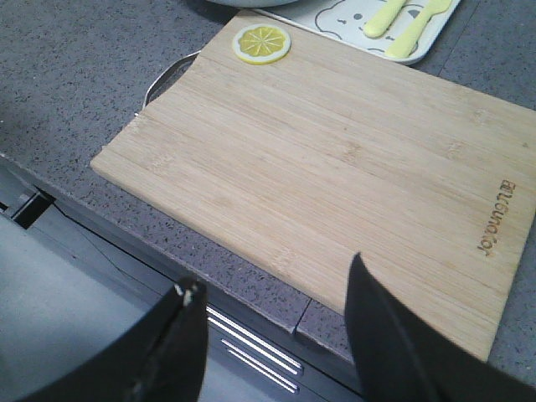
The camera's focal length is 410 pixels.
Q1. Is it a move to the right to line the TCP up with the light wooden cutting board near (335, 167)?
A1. yes

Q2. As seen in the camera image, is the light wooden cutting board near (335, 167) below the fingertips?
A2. No.

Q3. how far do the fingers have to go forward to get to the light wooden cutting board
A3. About 22.6 cm.

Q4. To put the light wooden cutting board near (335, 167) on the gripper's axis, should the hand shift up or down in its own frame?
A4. Down.

